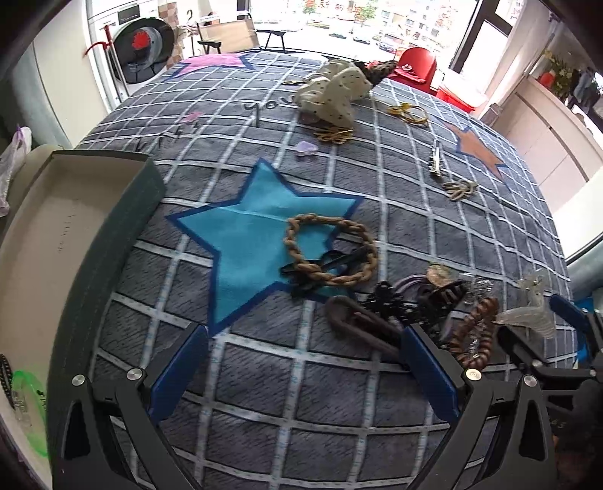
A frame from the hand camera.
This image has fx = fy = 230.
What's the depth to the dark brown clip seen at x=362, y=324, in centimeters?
12.4 cm
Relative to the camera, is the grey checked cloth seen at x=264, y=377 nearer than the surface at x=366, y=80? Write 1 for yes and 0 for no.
1
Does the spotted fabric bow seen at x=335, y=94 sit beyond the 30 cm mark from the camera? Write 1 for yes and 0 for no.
0
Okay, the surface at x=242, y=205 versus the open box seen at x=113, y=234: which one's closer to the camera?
the open box seen at x=113, y=234
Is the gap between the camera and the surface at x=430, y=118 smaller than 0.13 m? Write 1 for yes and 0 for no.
0
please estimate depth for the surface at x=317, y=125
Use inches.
8.0 in
